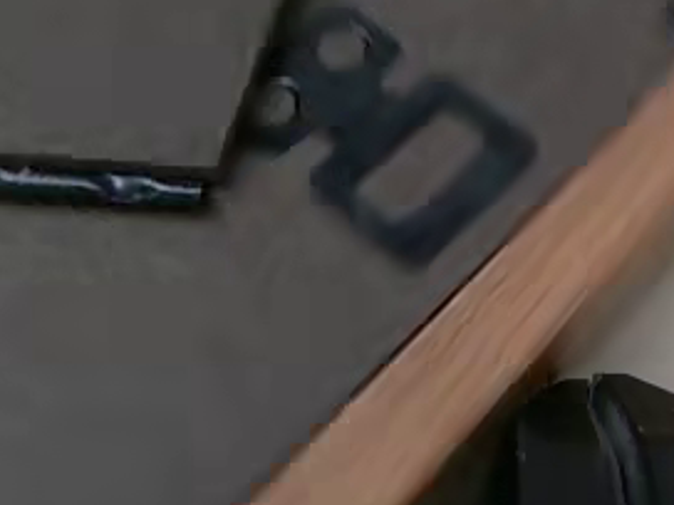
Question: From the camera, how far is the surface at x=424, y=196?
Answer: 0.092 m.

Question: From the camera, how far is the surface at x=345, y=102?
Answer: 0.098 m.

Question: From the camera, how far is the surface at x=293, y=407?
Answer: 0.081 m.

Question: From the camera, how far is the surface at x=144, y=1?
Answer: 0.106 m.

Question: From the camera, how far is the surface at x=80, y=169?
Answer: 0.096 m.

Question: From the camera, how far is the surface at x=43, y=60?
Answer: 0.102 m.

